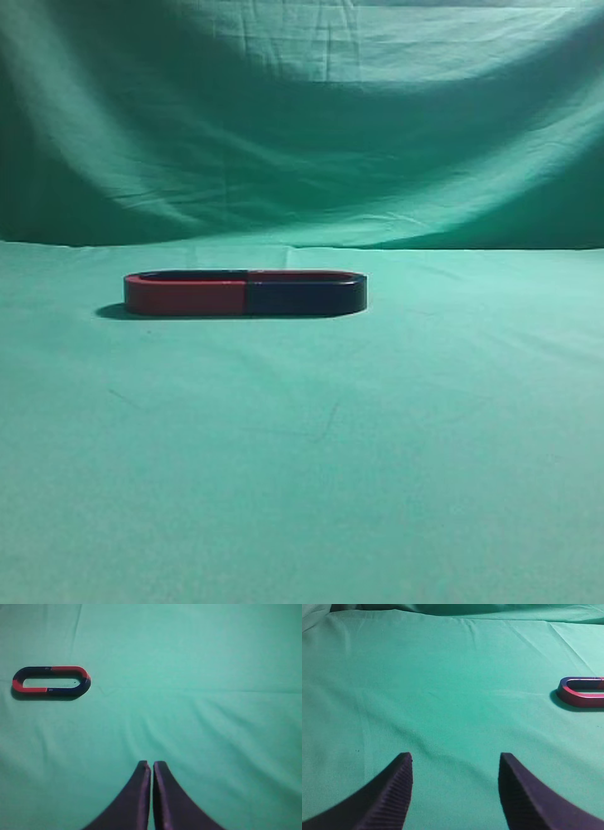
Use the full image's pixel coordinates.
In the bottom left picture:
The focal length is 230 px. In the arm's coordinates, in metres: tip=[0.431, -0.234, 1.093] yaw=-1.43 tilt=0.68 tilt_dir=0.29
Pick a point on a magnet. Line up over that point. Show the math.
Magnet: at (71, 690)
Where the gripper would land: (167, 762)
Error right in the image ≈ -0.193 m
Error up in the image ≈ 0.149 m
Image right, in the arm's axes = (cos(yaw), sin(yaw)) = (cos(-1.43), sin(-1.43)) = (0.140, -0.990)
Image up, in the arm's axes = (-sin(yaw), cos(yaw)) = (0.990, 0.140)
Move = error right × image right + error up × image up = -0.193 × (0.140, -0.990) + 0.149 × (0.990, 0.140) = (0.120, 0.212) m
New position = tip + move = (0.431, -0.234) + (0.120, 0.212) = (0.551, -0.022) m
Distance to move = √(0.120² + 0.212²) = 0.244 m
Already lined up (within 0.02 m)? 0.244 ≥ 0.02, so no
